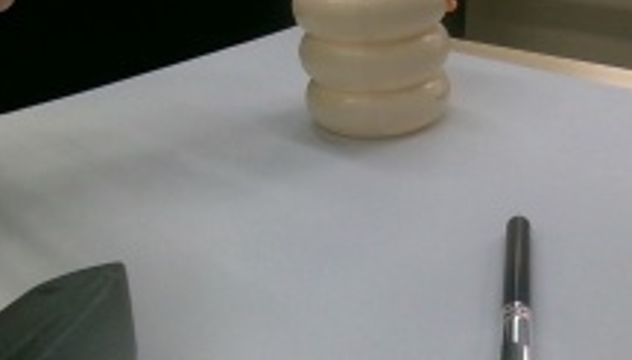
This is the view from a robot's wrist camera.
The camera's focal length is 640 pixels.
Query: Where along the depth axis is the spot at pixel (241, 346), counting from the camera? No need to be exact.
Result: Around 26 centimeters.
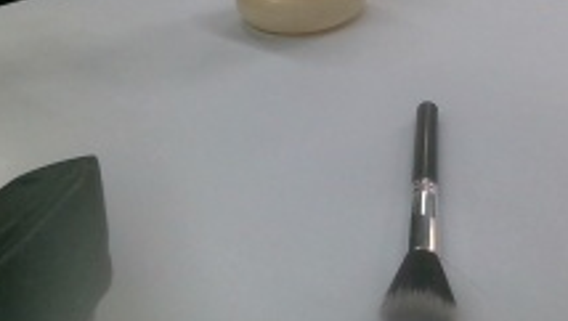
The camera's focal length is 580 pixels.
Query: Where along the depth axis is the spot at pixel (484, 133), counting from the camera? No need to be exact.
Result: Around 29 centimeters.
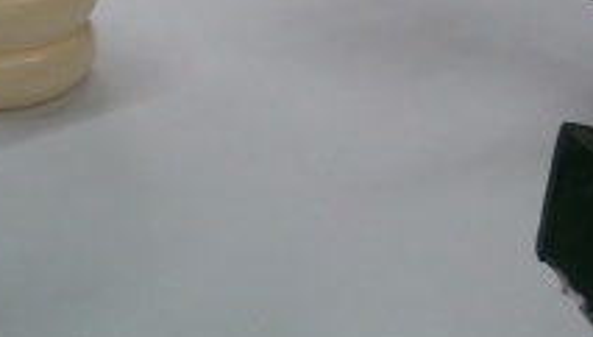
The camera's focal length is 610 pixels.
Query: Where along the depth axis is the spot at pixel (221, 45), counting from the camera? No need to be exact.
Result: Around 38 centimeters.
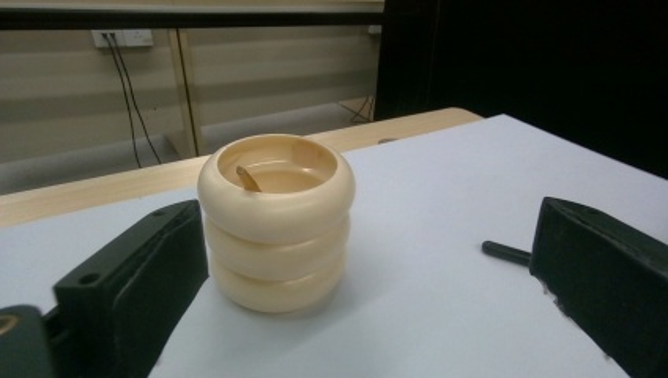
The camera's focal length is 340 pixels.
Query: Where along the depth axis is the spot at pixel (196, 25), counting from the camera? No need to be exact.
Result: Around 90 centimeters.
